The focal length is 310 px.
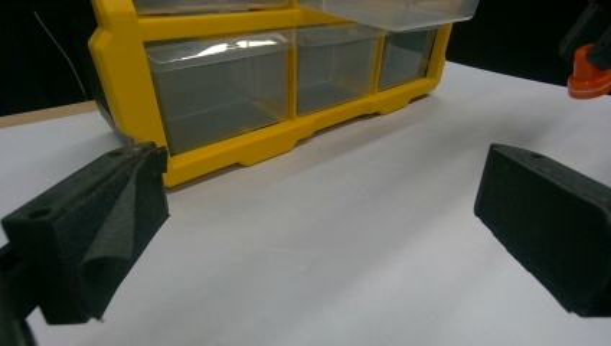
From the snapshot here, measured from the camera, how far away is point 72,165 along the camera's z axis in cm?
26.2

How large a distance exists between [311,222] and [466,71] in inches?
19.60

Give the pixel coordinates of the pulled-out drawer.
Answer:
(402,12)

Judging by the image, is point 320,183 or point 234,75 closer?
point 234,75

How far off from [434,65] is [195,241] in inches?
14.71

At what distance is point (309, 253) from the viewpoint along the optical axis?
0.628ft

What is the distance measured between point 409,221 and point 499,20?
81.7 cm

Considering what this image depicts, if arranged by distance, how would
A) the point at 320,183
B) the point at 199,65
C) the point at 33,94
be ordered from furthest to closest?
the point at 33,94 > the point at 320,183 > the point at 199,65

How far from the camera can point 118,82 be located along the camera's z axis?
0.17 m

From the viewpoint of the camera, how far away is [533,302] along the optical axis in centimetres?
16.8

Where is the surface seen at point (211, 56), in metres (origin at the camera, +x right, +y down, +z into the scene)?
(-0.061, -0.076, 0.204)

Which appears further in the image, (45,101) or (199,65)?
(45,101)

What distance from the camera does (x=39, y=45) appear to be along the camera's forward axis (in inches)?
32.03

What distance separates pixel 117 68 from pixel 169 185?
0.290 feet

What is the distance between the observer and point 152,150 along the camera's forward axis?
3.35 inches

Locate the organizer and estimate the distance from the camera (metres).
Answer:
(267, 87), 0.256 metres

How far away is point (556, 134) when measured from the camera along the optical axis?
35.1cm

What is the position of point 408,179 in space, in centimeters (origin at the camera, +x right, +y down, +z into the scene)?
(8.8, 0.6, 26.4)

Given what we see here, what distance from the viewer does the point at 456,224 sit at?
0.22 m
